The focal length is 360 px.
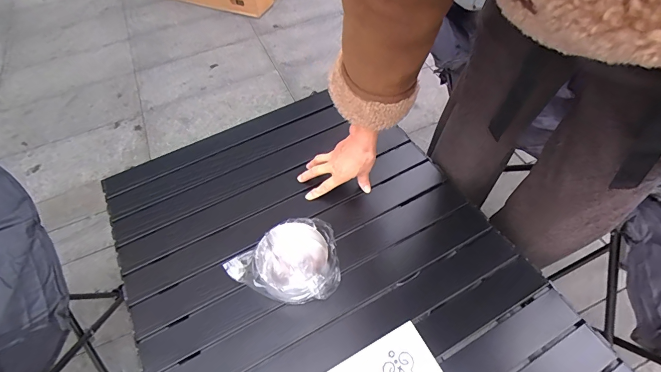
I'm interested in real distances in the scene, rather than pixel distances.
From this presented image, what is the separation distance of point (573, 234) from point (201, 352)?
0.600 m

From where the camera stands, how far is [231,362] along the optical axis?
20.42 inches

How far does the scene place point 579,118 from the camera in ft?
1.734

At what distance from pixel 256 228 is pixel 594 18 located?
1.902 ft

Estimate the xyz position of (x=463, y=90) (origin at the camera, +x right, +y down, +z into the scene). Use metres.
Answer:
(0.225, -0.162, 0.611)

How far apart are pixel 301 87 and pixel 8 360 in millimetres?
1180

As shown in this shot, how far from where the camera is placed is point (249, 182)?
70.5 cm

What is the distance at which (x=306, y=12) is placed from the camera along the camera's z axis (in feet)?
5.739

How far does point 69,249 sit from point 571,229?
1.306 meters

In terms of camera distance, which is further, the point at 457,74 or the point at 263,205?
the point at 457,74

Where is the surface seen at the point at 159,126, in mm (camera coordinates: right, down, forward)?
(-666, -231, 1413)

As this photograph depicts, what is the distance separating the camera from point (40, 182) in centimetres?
127.2

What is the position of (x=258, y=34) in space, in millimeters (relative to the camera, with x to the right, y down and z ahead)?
(-336, -711, 1697)

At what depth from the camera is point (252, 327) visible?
1.790ft

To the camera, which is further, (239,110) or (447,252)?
(239,110)

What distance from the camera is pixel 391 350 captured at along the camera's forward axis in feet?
1.501

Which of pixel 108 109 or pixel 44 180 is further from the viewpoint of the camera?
pixel 108 109

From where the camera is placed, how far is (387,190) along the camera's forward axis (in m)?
0.677

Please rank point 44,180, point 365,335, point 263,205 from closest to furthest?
1. point 365,335
2. point 263,205
3. point 44,180

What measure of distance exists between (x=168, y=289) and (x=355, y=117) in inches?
16.09

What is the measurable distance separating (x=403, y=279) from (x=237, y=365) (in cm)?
27.8

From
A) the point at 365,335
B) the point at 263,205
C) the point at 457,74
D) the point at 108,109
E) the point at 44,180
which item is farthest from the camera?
the point at 108,109

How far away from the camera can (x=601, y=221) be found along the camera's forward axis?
1.797 ft
